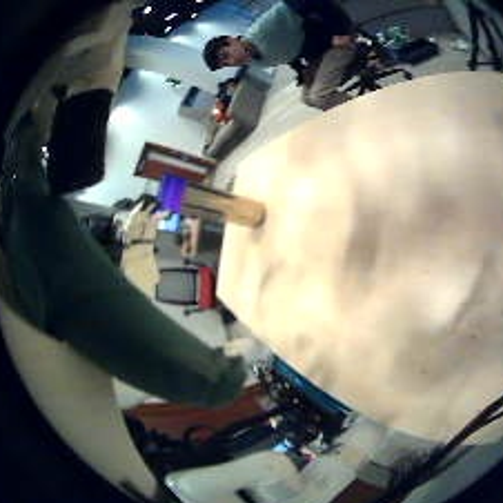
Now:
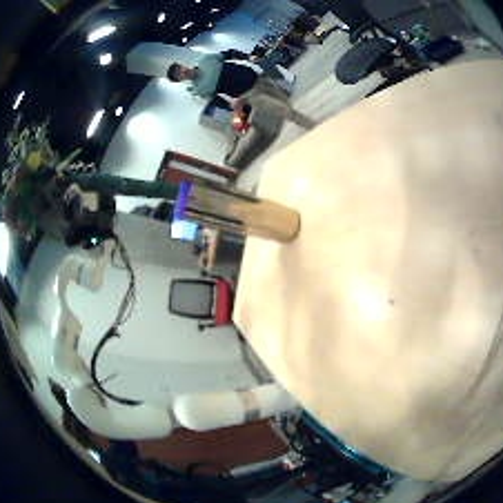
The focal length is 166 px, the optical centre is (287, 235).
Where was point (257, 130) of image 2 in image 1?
[235, 121]
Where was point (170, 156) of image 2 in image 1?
[149, 147]
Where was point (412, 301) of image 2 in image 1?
[328, 259]
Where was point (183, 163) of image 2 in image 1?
[162, 154]
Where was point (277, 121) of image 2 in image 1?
[255, 113]
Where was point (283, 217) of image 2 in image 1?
[253, 206]
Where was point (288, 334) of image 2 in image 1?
[258, 294]
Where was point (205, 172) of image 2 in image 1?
[185, 163]
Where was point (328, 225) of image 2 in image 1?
[283, 213]
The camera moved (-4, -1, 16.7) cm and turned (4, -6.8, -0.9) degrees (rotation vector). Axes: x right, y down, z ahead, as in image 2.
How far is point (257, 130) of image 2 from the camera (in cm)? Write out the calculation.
Match in image 1: (235, 121)
Lens distortion: too large to triangulate
Depth ≈ 243.5 cm
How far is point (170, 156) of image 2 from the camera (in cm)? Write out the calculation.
Match in image 1: (149, 147)
Lens distortion: too large to triangulate
Depth ≈ 300.0 cm
